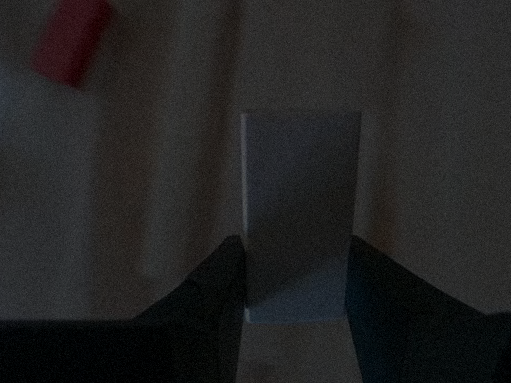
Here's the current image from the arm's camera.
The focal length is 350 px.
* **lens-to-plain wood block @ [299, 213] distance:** 9.1 centimetres
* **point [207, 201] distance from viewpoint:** 21.3 centimetres
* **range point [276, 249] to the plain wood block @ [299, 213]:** 1.2 centimetres
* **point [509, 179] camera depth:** 18.9 centimetres
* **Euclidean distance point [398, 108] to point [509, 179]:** 7.4 centimetres
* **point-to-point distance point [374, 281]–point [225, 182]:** 14.7 centimetres
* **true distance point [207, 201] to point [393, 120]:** 12.2 centimetres
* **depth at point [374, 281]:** 7.6 centimetres
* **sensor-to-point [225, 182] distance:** 21.3 centimetres
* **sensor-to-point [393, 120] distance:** 20.2 centimetres
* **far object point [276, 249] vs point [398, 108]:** point [398, 108]
